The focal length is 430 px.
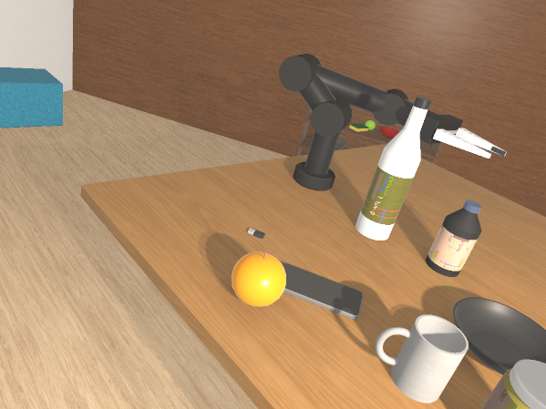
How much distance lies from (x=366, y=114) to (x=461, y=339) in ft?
7.548

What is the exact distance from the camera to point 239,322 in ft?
1.994

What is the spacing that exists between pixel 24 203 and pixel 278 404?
2.330 metres

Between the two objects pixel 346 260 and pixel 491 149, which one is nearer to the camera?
pixel 346 260

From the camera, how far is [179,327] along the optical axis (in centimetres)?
182.6

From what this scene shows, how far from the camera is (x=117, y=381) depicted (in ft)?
5.039

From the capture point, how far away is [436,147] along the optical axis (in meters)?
2.542

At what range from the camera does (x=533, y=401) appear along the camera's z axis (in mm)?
451

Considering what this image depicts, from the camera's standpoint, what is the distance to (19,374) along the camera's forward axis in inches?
57.90

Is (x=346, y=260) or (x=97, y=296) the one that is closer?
(x=346, y=260)

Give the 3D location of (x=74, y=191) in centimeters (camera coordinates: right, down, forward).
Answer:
(-121.0, -7.8, 258.0)

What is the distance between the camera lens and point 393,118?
1.069 m

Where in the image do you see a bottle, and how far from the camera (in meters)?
(393,177), 0.848 meters

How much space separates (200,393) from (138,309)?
496mm

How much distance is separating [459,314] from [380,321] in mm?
139

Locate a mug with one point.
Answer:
(424, 360)

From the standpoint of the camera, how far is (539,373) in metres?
0.485

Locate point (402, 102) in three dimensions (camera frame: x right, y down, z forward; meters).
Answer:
(0.318, -0.251, 1.047)

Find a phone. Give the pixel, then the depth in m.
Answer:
[323,291], 0.700 m
